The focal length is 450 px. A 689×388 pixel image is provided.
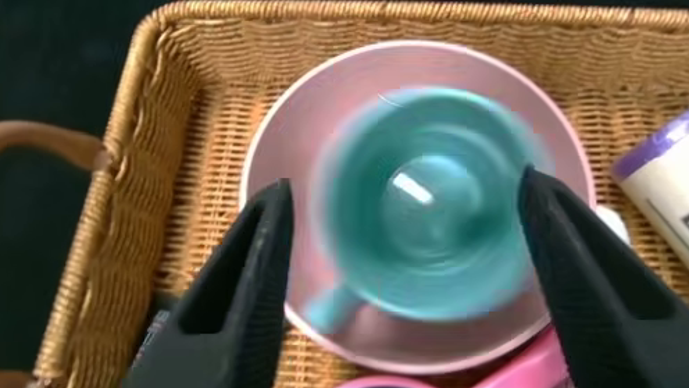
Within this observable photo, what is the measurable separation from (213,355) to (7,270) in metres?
0.27

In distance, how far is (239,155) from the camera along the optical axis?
0.29 meters

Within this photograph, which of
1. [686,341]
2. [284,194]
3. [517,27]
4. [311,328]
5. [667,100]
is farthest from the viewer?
[667,100]

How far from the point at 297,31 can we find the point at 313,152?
0.08m

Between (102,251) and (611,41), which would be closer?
(102,251)

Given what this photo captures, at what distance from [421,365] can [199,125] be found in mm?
211

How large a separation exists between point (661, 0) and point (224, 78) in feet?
1.06

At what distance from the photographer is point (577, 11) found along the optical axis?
23.7cm

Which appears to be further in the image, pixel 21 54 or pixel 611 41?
pixel 21 54

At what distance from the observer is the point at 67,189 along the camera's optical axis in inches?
11.72

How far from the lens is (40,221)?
29.0cm

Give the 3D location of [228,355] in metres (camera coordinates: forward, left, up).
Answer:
(0.076, 0.019, -0.027)

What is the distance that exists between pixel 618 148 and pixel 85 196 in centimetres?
33.8

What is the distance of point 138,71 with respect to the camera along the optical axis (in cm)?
24.4

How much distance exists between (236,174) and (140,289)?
86 millimetres

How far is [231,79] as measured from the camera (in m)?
0.31

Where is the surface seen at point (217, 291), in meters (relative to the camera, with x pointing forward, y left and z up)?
(0.093, 0.026, -0.020)

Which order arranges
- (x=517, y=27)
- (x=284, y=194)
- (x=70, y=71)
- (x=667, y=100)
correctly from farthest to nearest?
(x=70, y=71)
(x=667, y=100)
(x=517, y=27)
(x=284, y=194)

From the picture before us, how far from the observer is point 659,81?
27.3 centimetres

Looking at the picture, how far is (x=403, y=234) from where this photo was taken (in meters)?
0.19

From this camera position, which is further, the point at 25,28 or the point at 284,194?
the point at 25,28

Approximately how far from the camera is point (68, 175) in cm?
30.2

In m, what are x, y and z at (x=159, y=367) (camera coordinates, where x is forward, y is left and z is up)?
(0.075, 0.031, -0.029)
